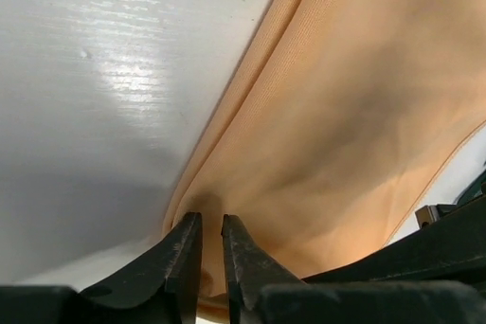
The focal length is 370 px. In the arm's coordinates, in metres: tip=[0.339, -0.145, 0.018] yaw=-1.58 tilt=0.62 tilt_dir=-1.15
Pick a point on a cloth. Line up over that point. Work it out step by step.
Cloth: pixel (387, 51)
Where the gripper would land: (205, 212)
Offset right in the picture ≈ 0.100 m
Offset up in the picture ≈ 0.048 m
Picture right, in the arm's axes = (cos(yaw), sin(yaw)) = (cos(-1.58), sin(-1.58)) = (-0.009, -1.000)
Picture up, in the arm's axes = (-sin(yaw), cos(yaw)) = (1.000, -0.009)
Move = offset right × picture right + offset up × picture up = 0.100 × (-0.009, -1.000) + 0.048 × (1.000, -0.009) = (0.047, -0.100) m
Goal = tip + move = (0.339, -0.145) + (0.047, -0.100) = (0.386, -0.245) m
Distance to move = √(0.047² + (-0.100)²) = 0.110 m
Lined up before moving (within 0.02 m)? 0.110 ≥ 0.02, so no
